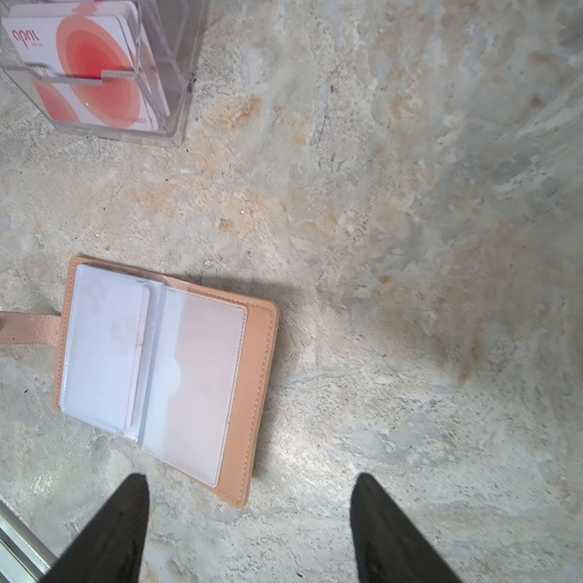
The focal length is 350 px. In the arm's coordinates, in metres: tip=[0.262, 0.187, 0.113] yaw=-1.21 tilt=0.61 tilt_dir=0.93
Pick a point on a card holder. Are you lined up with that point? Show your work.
Card holder: pixel (204, 369)
Where the gripper would land if lowered straight down: (313, 398)
Offset right in the picture ≈ -0.058 m
Offset up in the picture ≈ 0.012 m
Picture right, in the arm's axes = (cos(yaw), sin(yaw)) = (cos(-1.21), sin(-1.21)) = (0.353, -0.936)
Picture up, in the arm's axes = (-sin(yaw), cos(yaw)) = (0.936, 0.353)
Move = offset right × picture right + offset up × picture up = -0.058 × (0.353, -0.936) + 0.012 × (0.936, 0.353) = (-0.009, 0.059) m
Target = tip + move = (0.262, 0.187) + (-0.009, 0.059) = (0.253, 0.246) m
Distance to move = √((-0.009)² + 0.059²) = 0.060 m
Lined up (within 0.02 m)? 0.060 ≥ 0.02, so no
